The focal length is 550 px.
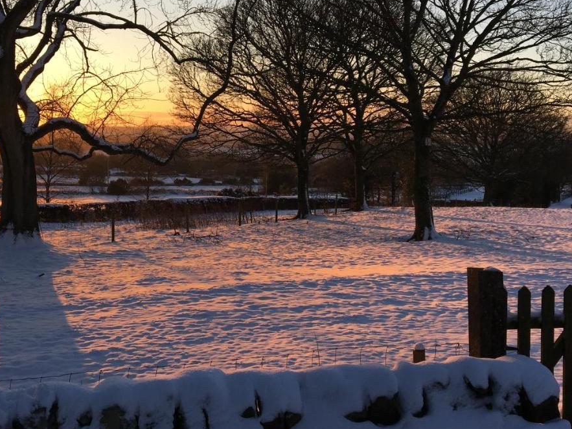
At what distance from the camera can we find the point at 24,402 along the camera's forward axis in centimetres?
290

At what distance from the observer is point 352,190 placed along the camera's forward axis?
3747cm

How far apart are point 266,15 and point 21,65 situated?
12300 millimetres

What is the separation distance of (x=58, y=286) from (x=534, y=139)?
34.6 meters

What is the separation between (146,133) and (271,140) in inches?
476

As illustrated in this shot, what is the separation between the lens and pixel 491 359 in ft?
11.4

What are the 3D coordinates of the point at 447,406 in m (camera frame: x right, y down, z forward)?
(0.94, 1.12, 3.36)

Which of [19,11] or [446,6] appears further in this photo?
[446,6]

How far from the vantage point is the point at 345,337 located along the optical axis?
7.10 m

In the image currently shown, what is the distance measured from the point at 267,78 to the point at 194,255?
1327 centimetres

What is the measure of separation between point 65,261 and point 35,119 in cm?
442

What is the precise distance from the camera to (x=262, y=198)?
118ft

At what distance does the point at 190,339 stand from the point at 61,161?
1521 inches

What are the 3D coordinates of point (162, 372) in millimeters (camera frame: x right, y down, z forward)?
(-1292, 1646, 5780)

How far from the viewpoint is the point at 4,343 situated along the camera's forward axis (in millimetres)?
6882

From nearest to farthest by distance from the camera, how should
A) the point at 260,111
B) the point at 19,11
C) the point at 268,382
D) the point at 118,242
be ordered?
1. the point at 268,382
2. the point at 19,11
3. the point at 118,242
4. the point at 260,111

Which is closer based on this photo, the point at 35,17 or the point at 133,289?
the point at 133,289

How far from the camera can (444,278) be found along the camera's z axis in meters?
11.2

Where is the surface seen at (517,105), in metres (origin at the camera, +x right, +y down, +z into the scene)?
(7.83, -3.69, 19.04)

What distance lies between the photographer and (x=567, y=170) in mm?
44948

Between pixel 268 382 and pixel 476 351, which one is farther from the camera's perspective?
pixel 476 351

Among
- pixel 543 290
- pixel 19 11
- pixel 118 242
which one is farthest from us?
pixel 118 242

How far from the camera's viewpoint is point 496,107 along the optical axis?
2348 centimetres
